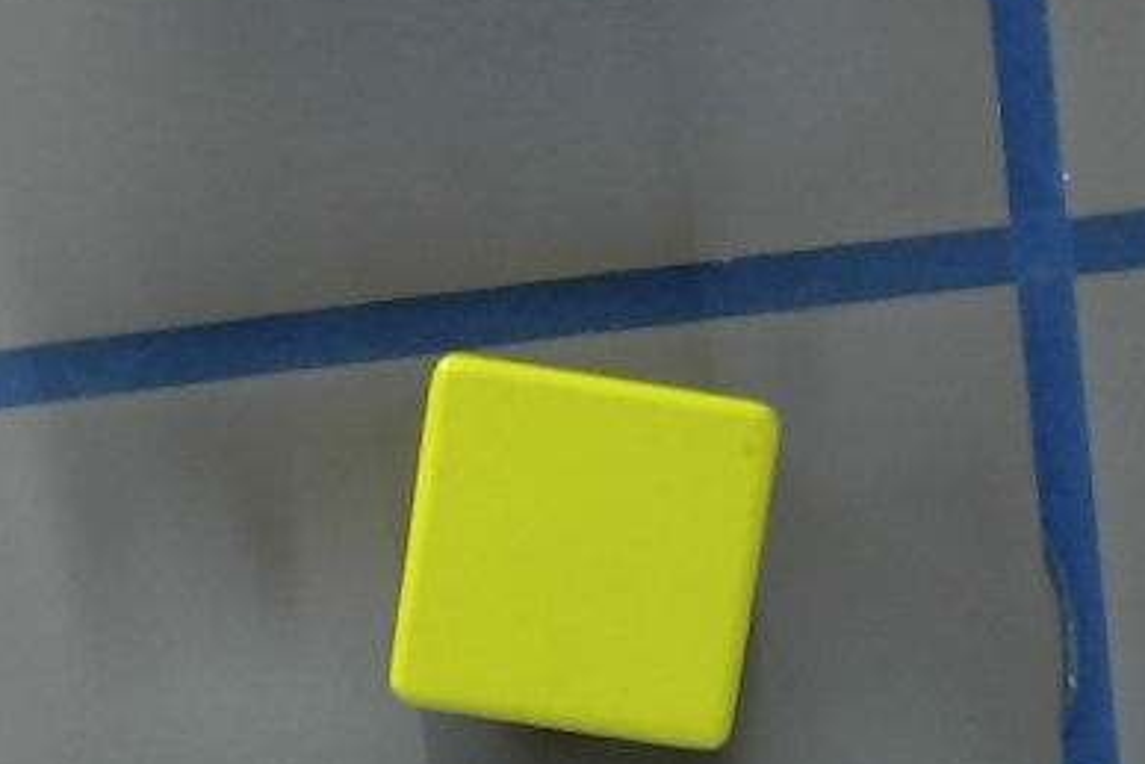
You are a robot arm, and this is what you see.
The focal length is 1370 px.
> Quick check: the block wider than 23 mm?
Yes.
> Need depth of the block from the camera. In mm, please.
Approx. 188 mm.
